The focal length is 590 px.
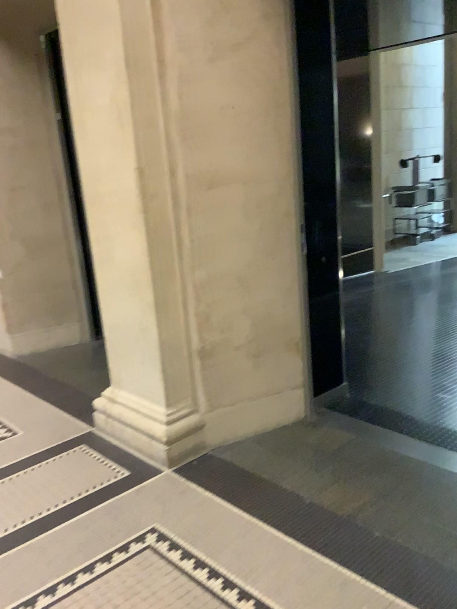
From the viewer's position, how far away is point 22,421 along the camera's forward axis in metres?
3.64

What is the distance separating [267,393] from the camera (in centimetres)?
325

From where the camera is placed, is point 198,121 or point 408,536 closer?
point 408,536

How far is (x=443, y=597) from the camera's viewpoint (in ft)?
6.53

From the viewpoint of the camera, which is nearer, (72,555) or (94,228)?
(72,555)

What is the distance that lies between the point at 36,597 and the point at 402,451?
1.78m

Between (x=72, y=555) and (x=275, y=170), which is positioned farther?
(x=275, y=170)

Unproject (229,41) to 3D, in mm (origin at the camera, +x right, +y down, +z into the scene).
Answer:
(3, -1235, 2752)

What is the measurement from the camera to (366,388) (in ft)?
12.1

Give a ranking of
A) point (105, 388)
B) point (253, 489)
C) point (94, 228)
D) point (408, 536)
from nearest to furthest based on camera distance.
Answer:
point (408, 536), point (253, 489), point (94, 228), point (105, 388)

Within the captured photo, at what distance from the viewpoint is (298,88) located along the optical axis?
297 cm

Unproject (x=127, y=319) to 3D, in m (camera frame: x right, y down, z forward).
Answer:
(-0.54, 0.08, 3.10)

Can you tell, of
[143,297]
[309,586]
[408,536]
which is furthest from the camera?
[143,297]

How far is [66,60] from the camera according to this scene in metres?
2.97

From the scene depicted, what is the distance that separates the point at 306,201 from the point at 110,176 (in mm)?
1020

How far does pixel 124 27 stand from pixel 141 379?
1739 millimetres

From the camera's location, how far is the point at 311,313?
3.29 m

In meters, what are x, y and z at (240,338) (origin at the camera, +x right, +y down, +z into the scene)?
(0.06, 0.18, 3.10)

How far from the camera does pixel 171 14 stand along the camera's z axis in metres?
2.62

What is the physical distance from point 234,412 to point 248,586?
115 centimetres

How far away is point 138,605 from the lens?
6.73ft

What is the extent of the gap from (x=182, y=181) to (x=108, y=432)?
1513 millimetres

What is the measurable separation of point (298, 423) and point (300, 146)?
4.96ft
